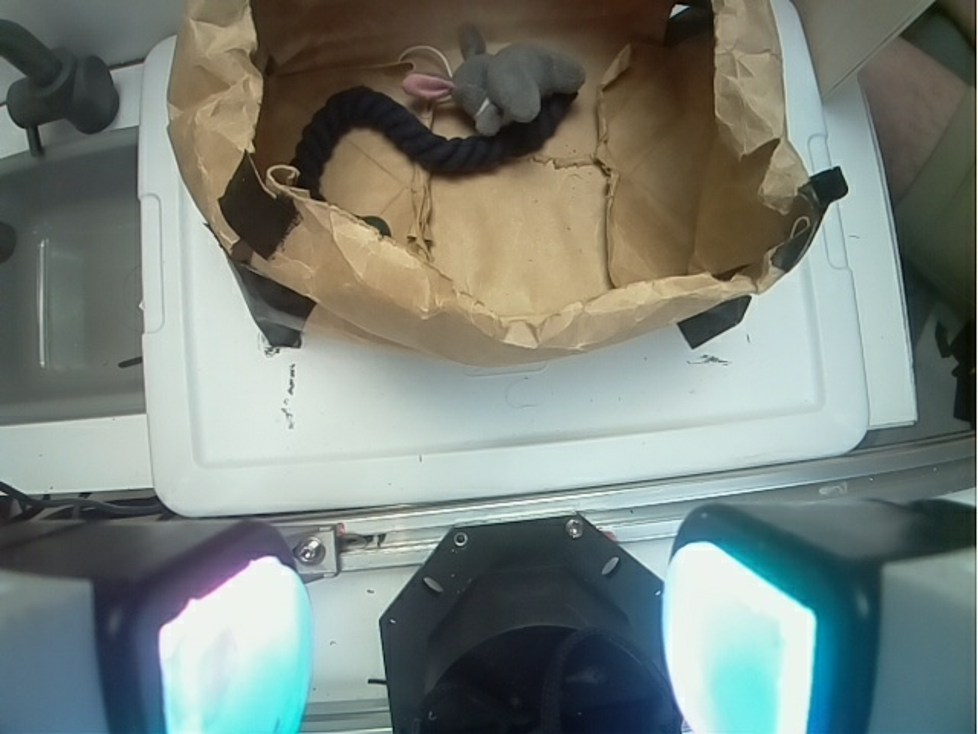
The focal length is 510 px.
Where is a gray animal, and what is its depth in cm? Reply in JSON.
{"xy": [500, 87], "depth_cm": 24.3}
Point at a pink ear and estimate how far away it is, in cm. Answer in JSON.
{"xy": [433, 87], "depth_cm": 26.6}
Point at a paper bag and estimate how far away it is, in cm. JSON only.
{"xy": [663, 207], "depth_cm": 27.7}
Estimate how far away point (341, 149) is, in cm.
28.6
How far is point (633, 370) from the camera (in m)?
0.276
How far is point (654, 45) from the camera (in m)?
0.280
